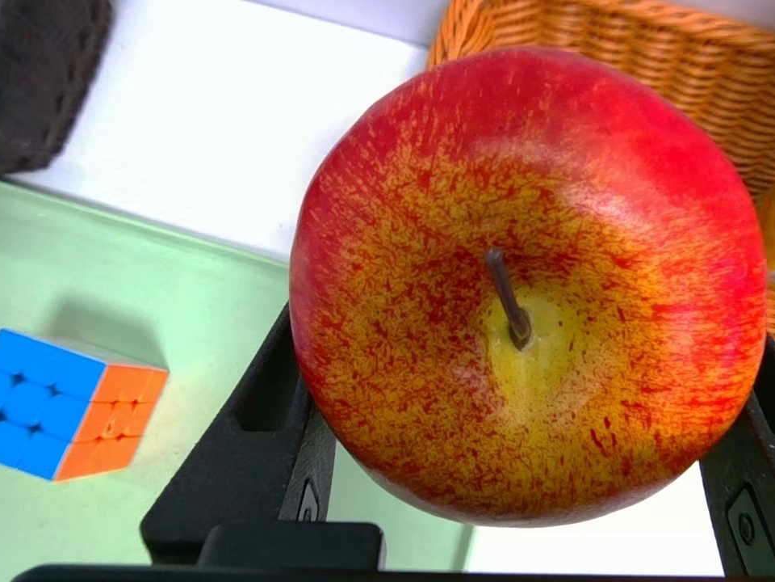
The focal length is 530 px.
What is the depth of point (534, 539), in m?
0.28
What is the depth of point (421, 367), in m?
0.07
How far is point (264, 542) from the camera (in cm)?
6.0
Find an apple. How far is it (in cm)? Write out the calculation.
Pixel: (529, 284)
Opposite edges: (290, 288), (764, 288)
Span in pixels = 764 - 290 = 474 px
Real span ~ 6.6 cm
Distance from the camera = focal length * real span / span in pixels = 530 * 6.6 / 474 = 7.4 cm
